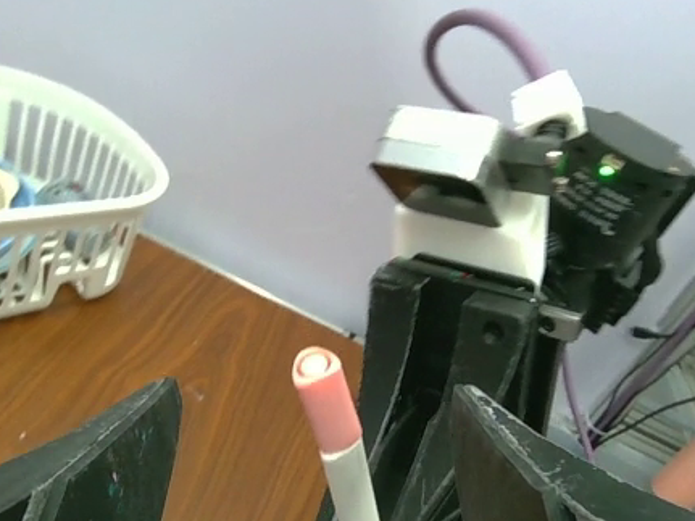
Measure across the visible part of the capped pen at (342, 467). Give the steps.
True size ≈ 1.2 cm
Opposite edges: (324, 473), (364, 461)
Size in the image = √((364 − 324)² + (473 − 461)²) = 42 px
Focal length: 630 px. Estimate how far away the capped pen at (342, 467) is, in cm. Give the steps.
Depth = focal length × true size / size in the image = 630 × 1.2 / 42 = 18.0 cm
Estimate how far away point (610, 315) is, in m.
0.340
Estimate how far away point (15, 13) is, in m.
0.851
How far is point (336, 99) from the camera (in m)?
0.795
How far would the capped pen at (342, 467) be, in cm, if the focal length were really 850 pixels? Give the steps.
Depth = focal length × true size / size in the image = 850 × 1.2 / 42 = 24.3 cm
